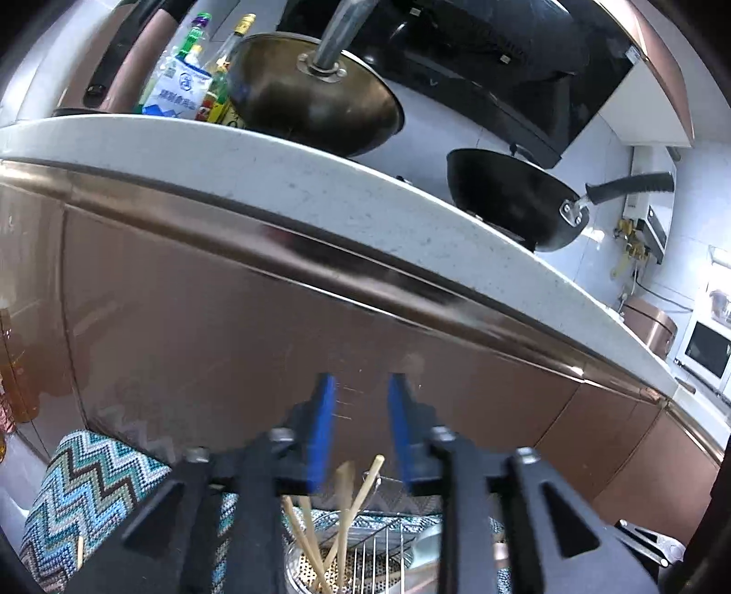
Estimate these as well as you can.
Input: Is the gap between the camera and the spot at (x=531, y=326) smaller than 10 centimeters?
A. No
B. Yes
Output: A. No
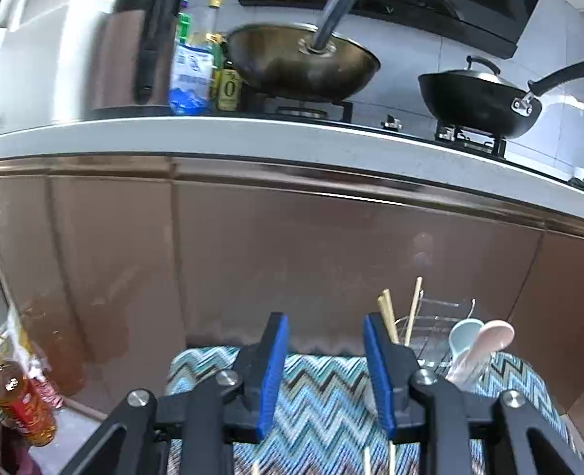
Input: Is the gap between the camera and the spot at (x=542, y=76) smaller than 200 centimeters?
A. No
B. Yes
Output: B. Yes
